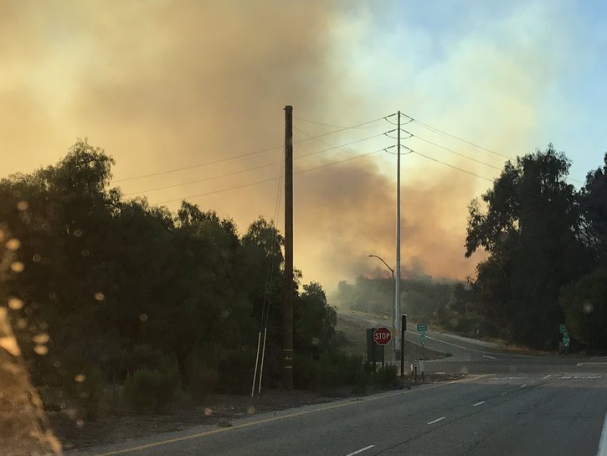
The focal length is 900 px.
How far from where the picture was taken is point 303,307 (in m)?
41.8

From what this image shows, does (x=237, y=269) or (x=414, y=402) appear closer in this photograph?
(x=414, y=402)

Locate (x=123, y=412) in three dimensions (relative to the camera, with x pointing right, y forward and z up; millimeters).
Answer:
(-4216, 21333, -4342)

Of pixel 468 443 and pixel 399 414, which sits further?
pixel 399 414

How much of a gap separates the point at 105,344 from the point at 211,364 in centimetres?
431

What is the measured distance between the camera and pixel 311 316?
139ft

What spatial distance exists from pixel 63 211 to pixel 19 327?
46.3 ft

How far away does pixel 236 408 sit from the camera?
24825mm

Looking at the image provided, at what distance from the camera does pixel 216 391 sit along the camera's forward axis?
29.8 metres

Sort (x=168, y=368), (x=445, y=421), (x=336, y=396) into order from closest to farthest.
(x=445, y=421)
(x=168, y=368)
(x=336, y=396)

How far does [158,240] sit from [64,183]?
405cm

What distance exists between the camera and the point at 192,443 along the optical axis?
15837 mm

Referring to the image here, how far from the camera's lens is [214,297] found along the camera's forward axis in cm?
3596

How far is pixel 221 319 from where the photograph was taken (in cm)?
3625

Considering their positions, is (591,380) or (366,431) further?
(591,380)

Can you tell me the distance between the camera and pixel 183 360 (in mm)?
33678

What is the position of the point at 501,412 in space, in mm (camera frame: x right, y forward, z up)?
(5069, 22693, -4741)

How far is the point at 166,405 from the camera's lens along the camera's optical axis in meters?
22.3

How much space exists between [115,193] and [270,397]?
10.4 m

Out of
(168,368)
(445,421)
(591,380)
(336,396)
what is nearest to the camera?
(445,421)

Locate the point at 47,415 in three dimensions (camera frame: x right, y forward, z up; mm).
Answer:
(-4982, 17810, -3655)

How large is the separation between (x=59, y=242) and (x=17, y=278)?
81.7 inches

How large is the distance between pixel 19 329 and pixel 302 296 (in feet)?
88.1
